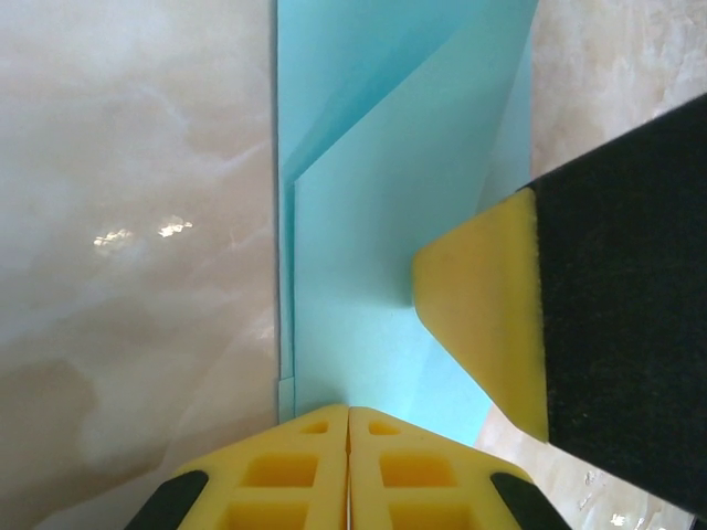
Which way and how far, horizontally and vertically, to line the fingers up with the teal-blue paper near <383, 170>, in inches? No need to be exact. right by 0 inches, up by 2 inches
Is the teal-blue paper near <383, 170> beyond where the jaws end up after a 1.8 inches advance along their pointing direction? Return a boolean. false
